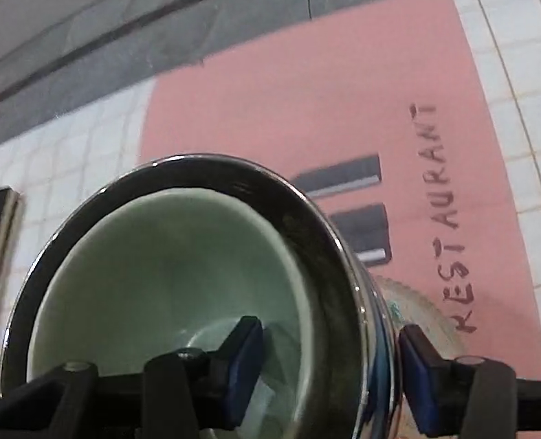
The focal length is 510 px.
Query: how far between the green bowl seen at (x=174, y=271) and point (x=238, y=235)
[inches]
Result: roughly 1.2 in
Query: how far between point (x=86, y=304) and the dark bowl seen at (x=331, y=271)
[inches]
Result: roughly 3.1 in
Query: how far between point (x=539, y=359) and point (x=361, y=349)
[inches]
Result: roughly 8.2 in
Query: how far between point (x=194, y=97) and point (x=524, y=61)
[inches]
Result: roughly 11.3 in
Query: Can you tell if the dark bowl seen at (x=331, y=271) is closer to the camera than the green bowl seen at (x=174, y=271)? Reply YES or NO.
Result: YES
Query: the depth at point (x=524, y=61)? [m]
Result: roughly 0.333 m
